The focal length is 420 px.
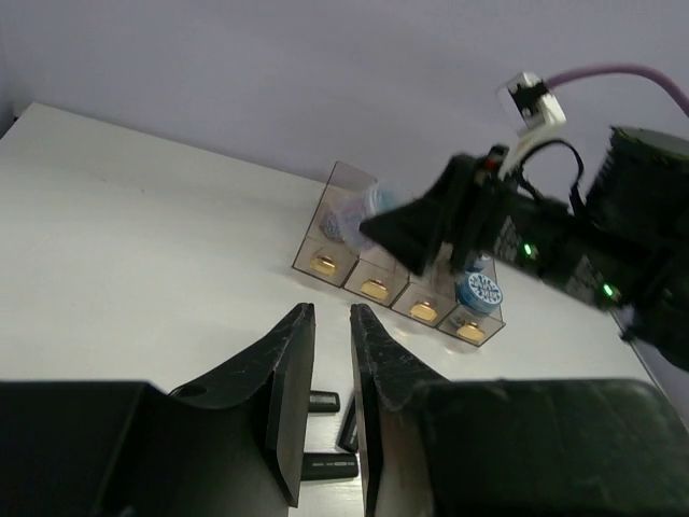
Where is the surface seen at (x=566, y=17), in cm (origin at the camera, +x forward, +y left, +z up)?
(61.8, -32.6, 36.7)

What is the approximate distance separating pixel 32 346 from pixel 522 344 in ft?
2.193

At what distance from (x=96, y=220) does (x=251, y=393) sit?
54.8 cm

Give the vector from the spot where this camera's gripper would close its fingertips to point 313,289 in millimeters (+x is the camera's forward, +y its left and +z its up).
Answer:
(446, 42, -18)

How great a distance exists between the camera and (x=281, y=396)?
85mm

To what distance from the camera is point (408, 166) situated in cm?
78.7

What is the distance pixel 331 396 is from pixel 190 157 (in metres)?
0.441

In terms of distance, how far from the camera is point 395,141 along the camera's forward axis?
74.5 centimetres

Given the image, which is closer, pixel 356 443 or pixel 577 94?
pixel 356 443

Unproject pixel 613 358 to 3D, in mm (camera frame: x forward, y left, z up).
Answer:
(777, -495, -174)

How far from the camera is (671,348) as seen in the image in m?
0.258

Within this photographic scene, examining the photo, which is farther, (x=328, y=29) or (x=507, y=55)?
(x=507, y=55)

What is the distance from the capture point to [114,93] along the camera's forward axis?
2.072 feet

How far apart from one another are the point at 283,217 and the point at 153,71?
11.19 inches

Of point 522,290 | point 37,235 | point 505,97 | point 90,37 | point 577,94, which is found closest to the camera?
point 505,97

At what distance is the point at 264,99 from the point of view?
0.664 m

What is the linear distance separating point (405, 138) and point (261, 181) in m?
0.264

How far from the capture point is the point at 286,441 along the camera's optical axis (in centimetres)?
9.1

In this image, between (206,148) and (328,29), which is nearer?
(328,29)

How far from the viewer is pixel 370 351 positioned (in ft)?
0.313

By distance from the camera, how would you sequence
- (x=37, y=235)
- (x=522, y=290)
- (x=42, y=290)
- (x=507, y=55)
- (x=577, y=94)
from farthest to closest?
(x=522, y=290) → (x=577, y=94) → (x=507, y=55) → (x=37, y=235) → (x=42, y=290)

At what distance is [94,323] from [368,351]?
0.440 meters

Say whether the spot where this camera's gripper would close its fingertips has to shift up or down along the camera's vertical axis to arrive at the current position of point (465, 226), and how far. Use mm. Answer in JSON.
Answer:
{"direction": "up", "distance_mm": 44}

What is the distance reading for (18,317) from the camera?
413 millimetres

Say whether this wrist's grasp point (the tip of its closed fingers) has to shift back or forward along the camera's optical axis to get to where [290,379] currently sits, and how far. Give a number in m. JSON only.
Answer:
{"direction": "back", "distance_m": 0.054}

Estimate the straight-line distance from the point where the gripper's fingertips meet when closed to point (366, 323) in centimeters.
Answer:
3.3

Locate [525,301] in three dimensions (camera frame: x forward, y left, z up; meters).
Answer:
(0.787, -0.334, -0.068)
